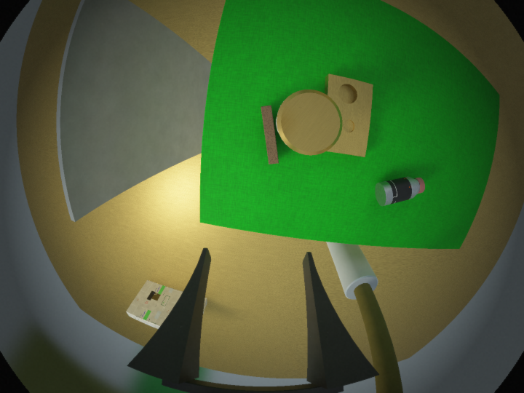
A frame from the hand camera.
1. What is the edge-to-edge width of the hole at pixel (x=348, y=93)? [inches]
1.2
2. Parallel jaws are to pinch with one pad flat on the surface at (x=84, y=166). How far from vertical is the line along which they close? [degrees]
90
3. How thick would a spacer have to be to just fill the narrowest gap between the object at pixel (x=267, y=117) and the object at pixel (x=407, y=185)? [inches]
7.1
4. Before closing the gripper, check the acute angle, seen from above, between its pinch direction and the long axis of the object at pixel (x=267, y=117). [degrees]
80
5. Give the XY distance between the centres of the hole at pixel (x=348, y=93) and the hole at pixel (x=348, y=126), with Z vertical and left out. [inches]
2.0
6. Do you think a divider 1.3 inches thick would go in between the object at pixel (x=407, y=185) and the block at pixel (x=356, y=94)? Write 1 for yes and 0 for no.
1
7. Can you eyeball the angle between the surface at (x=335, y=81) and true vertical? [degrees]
90
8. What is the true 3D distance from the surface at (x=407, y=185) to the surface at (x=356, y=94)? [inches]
7.0
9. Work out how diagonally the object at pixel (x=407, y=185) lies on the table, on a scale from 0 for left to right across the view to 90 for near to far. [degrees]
13
